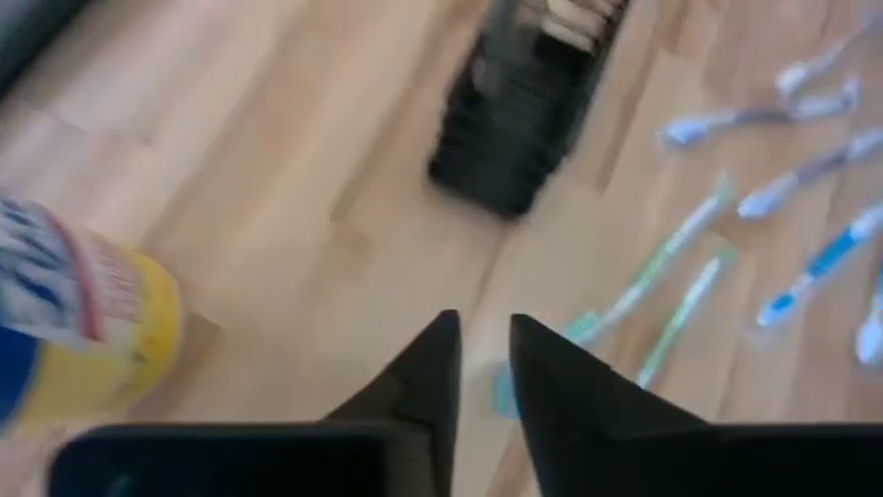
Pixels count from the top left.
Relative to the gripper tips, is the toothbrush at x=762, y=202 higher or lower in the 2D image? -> higher
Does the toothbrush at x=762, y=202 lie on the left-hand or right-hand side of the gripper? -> right
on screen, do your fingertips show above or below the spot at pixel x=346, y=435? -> above
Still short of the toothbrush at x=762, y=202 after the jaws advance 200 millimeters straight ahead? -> yes
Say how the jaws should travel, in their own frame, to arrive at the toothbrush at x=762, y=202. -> right: 280 millimeters / down: 40 millimeters / forward: 302 millimeters
